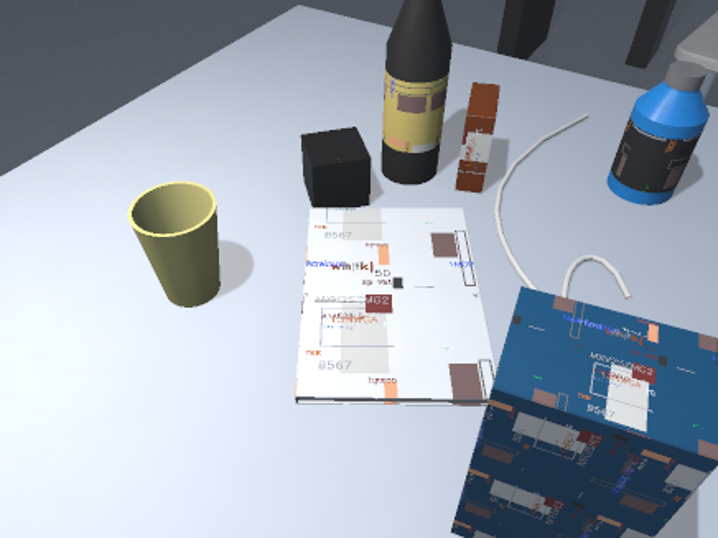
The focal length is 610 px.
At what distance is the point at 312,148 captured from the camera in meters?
0.584

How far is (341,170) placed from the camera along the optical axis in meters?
0.574

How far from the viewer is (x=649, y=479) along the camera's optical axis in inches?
10.79

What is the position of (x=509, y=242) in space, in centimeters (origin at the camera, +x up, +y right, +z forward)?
(2.5, 14.0, 57.6)

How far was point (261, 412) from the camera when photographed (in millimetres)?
441

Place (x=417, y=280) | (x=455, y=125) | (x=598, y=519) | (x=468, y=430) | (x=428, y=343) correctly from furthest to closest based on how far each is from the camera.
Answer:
(x=455, y=125) → (x=417, y=280) → (x=428, y=343) → (x=468, y=430) → (x=598, y=519)

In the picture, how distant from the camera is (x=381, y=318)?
0.495 meters

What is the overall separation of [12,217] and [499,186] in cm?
49.7

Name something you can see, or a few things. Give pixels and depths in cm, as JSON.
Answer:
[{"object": "cup", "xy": [180, 252], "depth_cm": 45.7}, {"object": "book", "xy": [392, 311], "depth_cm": 50.0}, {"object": "bottle", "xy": [417, 66], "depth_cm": 54.5}, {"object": "box", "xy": [590, 438], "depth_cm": 27.0}]

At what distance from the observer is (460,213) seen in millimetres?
591

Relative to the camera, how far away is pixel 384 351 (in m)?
0.471

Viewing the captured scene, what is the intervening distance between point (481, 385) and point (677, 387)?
0.187 metres

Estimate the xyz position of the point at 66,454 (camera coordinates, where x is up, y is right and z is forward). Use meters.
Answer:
(-0.130, -0.205, 0.413)

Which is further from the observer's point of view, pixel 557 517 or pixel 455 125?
pixel 455 125

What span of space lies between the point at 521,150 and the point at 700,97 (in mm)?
178

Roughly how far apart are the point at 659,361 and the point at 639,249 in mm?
317

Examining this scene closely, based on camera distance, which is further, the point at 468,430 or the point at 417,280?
the point at 417,280

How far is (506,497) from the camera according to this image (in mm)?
330
